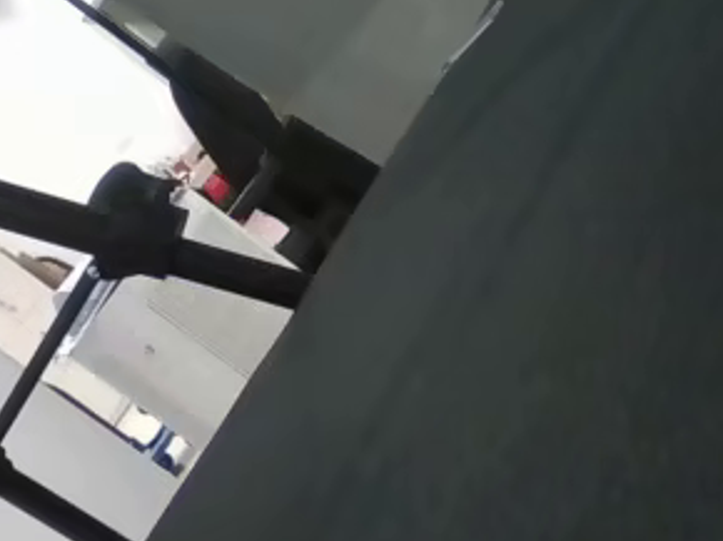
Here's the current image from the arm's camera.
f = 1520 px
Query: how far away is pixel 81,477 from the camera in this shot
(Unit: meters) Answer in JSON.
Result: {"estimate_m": 2.880}
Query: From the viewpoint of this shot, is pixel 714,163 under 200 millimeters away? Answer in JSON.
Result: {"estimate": false}
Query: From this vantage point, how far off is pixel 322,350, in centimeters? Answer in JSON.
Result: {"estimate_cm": 51.4}
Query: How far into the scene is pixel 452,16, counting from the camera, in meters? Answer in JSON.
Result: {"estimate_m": 2.060}
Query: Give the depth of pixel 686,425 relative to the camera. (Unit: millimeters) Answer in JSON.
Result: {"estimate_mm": 211}
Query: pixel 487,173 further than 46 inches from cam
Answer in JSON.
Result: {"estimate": false}
